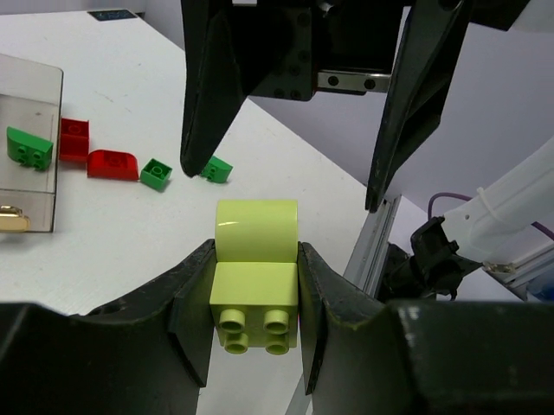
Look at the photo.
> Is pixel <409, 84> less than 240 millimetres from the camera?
yes
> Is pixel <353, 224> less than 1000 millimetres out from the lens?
yes
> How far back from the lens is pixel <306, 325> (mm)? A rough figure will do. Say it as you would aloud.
ninety-nine millimetres
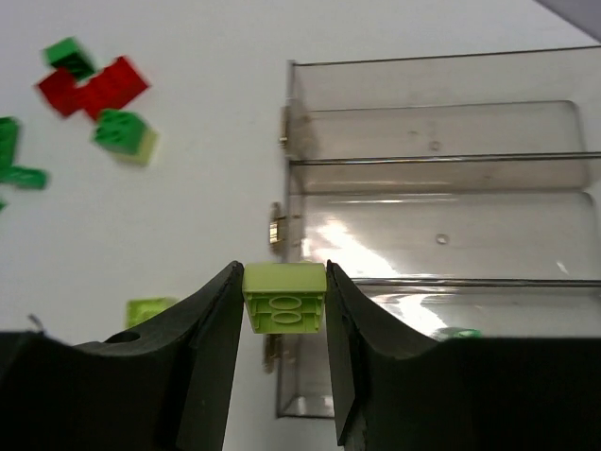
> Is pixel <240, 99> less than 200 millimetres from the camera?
no
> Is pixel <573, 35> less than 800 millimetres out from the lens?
yes
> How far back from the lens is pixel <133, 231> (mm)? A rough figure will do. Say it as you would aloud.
three hundred twenty-one millimetres
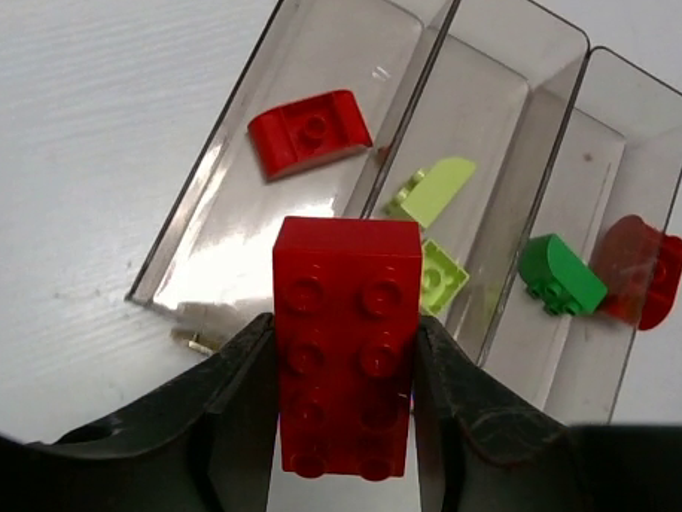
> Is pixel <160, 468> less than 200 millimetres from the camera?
yes
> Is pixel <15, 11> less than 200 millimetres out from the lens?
no
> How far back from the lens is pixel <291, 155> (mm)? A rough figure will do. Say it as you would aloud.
three hundred five millimetres
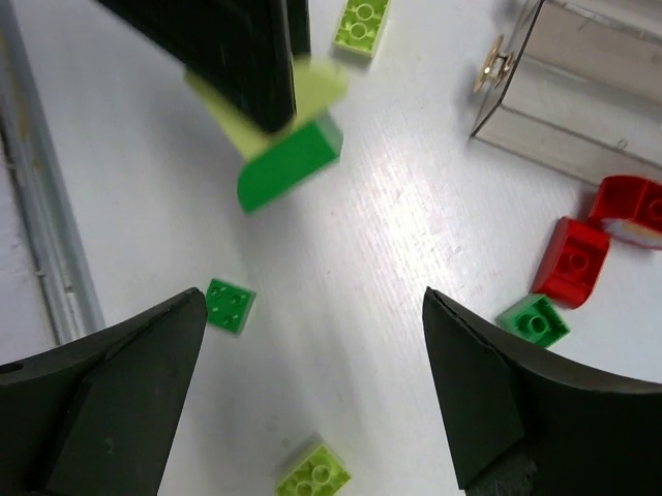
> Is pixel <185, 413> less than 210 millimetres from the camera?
no
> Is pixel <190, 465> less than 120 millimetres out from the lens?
no
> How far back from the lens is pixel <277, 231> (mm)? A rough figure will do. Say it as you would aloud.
three hundred seventeen millimetres
